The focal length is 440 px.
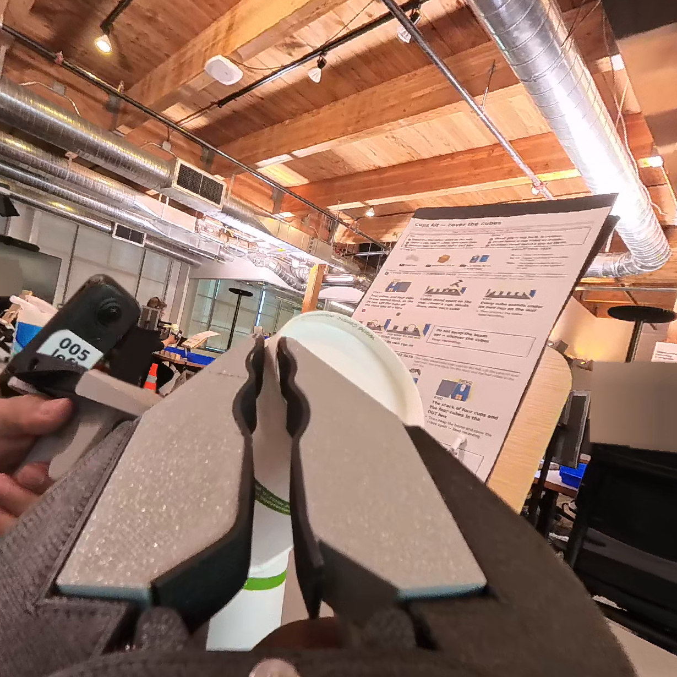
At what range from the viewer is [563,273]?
23.33 inches

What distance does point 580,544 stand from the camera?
70.96 inches

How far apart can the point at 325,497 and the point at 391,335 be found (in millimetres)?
586

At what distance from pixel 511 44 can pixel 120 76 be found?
3.899 meters

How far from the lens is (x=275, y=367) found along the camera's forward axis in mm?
131

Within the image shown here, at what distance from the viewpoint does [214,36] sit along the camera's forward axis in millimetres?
3593

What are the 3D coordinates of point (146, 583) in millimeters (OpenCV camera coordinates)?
(-28, 35, 57)

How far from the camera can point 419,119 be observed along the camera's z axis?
149.03 inches

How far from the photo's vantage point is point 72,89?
4.616m

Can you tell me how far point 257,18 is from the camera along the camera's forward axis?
320.0 centimetres

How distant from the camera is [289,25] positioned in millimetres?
3027

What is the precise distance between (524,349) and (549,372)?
0.129 feet

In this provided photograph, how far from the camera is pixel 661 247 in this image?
4529mm

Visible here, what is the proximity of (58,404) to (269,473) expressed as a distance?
15.1 cm

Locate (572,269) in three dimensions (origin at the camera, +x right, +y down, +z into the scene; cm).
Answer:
(27.0, -7.5, 59.0)

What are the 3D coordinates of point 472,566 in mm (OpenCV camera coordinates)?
(20, 35, 68)
